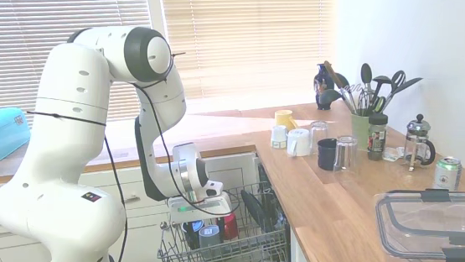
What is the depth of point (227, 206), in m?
1.050
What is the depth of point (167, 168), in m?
0.919
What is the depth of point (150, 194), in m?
0.905
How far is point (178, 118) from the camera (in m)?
0.816
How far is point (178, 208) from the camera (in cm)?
106.8
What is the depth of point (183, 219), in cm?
107.4
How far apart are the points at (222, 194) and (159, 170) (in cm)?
22.2
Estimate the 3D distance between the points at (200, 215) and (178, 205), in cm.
7.7
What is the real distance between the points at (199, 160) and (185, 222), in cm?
26.0
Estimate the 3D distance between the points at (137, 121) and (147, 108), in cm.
6.0
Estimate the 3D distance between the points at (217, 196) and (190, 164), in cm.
16.5
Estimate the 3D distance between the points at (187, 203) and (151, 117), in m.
0.362
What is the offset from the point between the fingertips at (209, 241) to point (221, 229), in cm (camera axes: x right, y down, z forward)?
4.4, -4.6, -2.8
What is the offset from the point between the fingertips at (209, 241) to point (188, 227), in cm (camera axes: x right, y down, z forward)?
-6.8, -5.3, -2.3
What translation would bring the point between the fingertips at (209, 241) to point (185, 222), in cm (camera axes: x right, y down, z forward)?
-7.5, -6.8, -2.7
